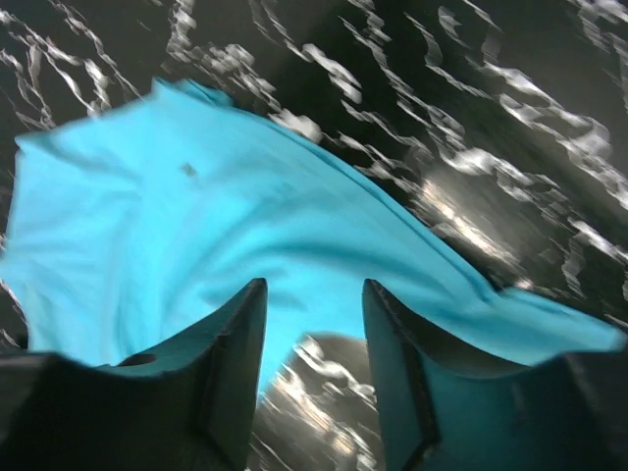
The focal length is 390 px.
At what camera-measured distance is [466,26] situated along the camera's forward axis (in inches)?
10.71

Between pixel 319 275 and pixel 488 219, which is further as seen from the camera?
pixel 319 275

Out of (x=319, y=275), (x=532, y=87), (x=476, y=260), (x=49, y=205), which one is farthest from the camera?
(x=49, y=205)

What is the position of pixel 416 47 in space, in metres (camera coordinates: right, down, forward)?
(0.073, -0.142, 0.282)

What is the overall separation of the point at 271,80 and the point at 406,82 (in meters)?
0.108

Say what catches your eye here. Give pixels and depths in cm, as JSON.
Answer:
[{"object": "shirt", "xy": [197, 226], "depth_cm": 35.4}]

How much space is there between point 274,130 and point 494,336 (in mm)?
246

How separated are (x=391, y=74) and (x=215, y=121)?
15.0 cm

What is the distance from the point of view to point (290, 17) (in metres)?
0.296

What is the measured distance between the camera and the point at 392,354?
0.092 metres

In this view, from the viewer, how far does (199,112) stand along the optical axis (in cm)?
32.9

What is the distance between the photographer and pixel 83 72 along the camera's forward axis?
0.345 metres

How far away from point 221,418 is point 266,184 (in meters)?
0.265

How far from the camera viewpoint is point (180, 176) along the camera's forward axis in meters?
0.346

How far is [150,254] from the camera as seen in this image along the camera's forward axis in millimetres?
373

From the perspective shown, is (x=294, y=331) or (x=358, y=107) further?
(x=294, y=331)

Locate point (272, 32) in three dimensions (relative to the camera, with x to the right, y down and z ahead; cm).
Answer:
(-3.6, -16.4, 30.2)

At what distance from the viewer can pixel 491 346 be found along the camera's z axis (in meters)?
0.311
